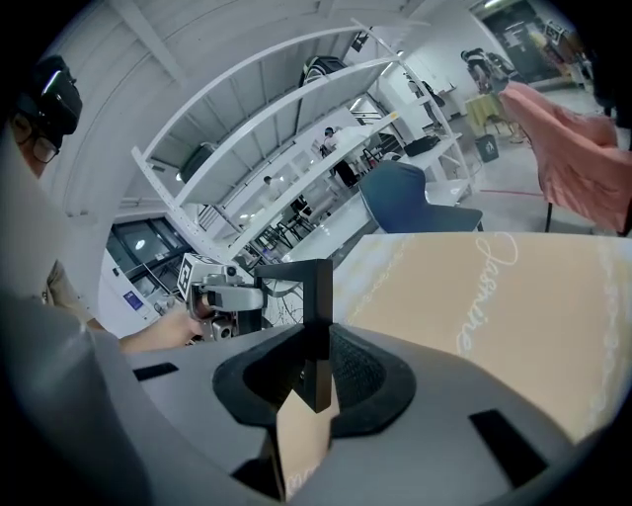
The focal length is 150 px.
- the surface at (314, 251) or the surface at (346, 298) in front: the surface at (346, 298)
- the surface at (203, 180) camera depth: 66 centimetres
- closer to viewer the surface at (361, 150) vs the surface at (243, 169): the surface at (243, 169)
